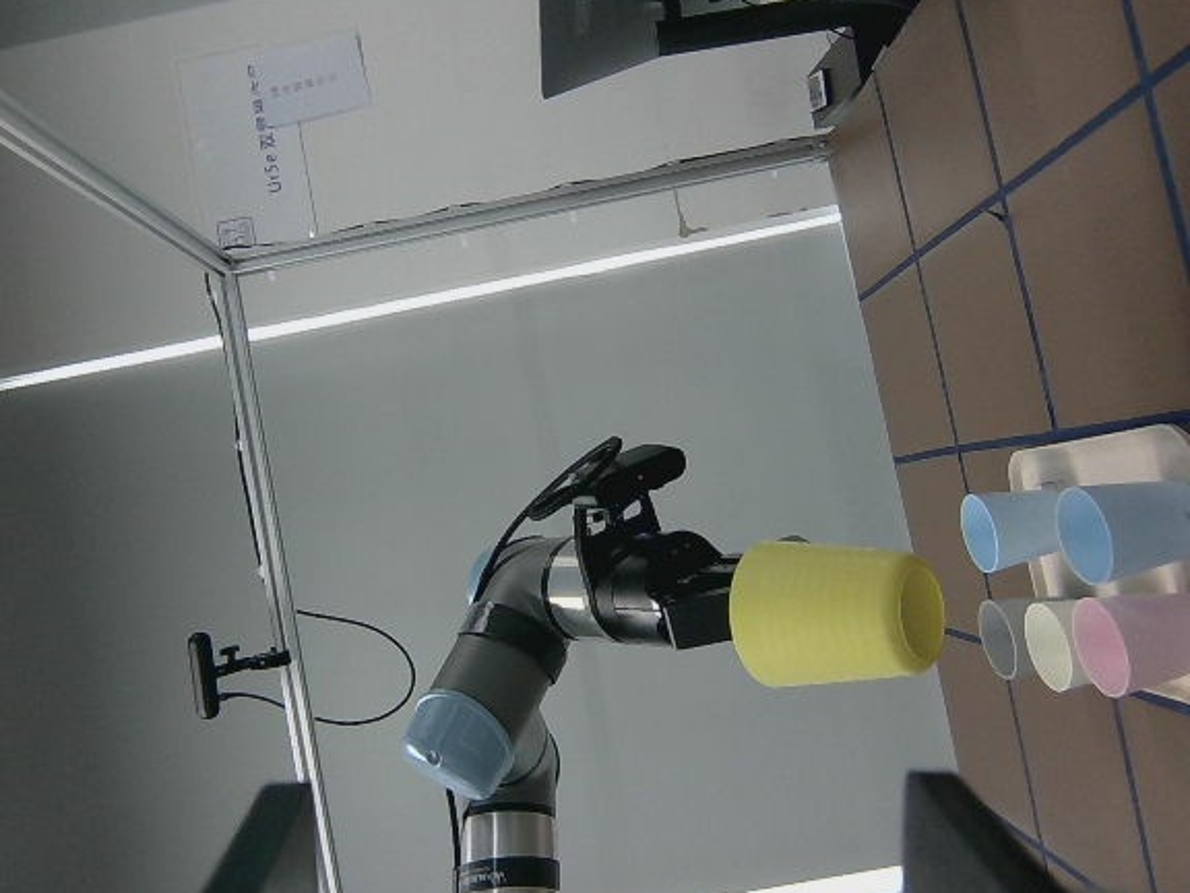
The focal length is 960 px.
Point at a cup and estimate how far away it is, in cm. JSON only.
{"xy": [1133, 639], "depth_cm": 70.3}
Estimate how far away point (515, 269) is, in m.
2.437
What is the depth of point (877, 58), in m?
1.159
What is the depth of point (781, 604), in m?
0.534
